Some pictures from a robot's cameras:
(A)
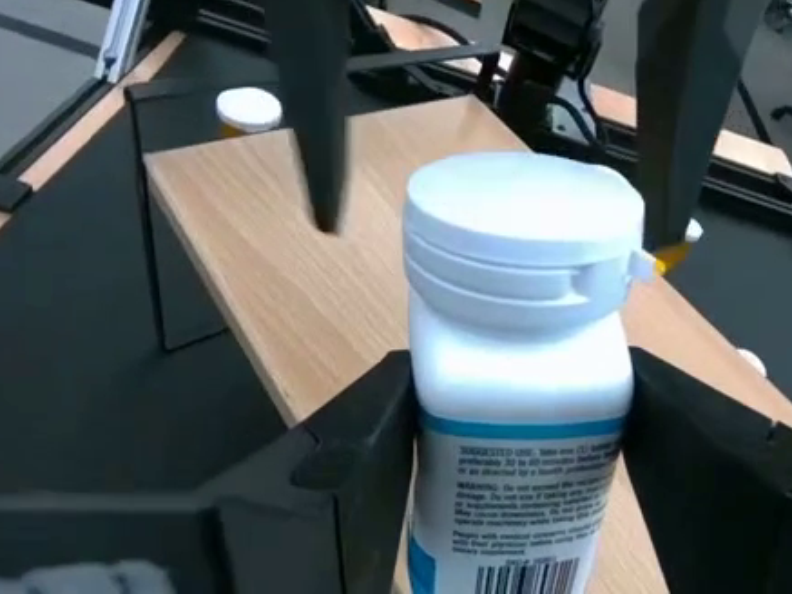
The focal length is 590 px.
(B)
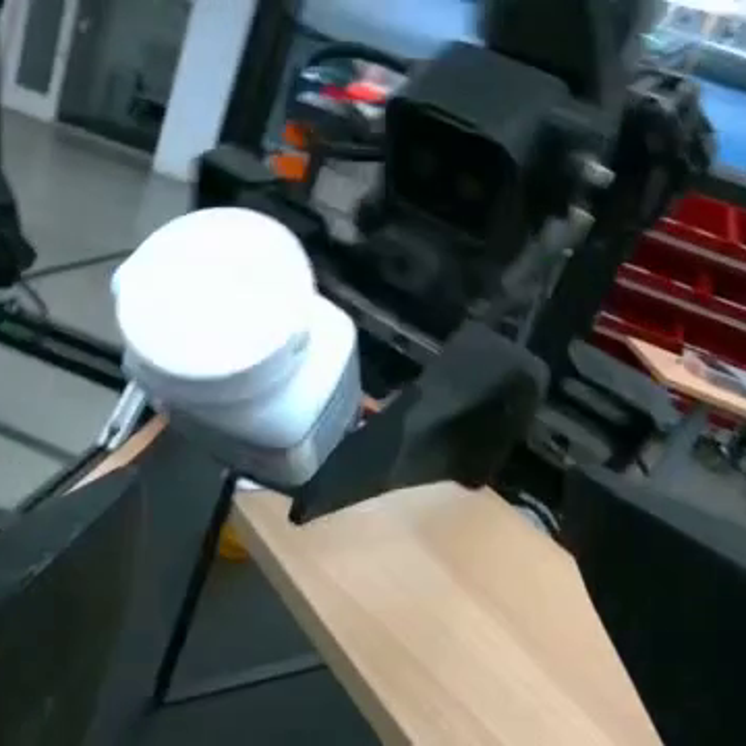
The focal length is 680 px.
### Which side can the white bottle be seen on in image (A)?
Right

